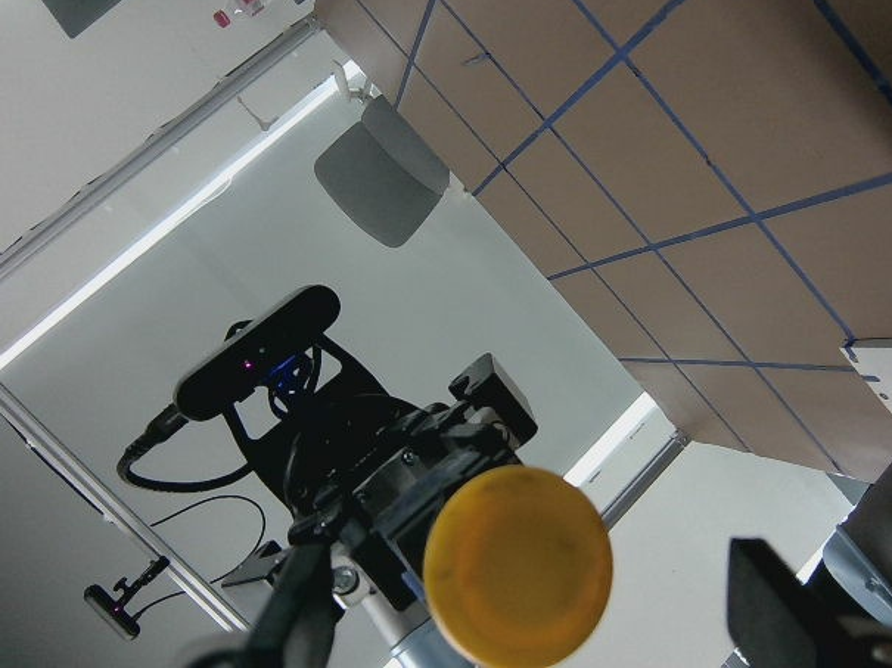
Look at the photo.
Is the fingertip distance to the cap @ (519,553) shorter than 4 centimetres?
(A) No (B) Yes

B

